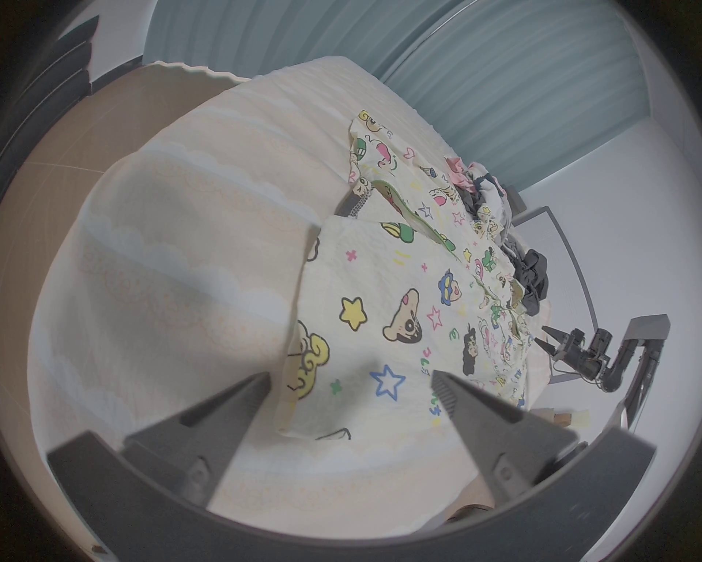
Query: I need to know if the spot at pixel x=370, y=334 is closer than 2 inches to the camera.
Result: no
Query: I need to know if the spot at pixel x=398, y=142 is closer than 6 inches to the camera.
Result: no
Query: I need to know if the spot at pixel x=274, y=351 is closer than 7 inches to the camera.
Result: yes
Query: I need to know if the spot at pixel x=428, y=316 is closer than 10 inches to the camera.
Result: yes
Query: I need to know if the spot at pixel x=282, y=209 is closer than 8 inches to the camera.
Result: yes
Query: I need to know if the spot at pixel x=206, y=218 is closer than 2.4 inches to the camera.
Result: no
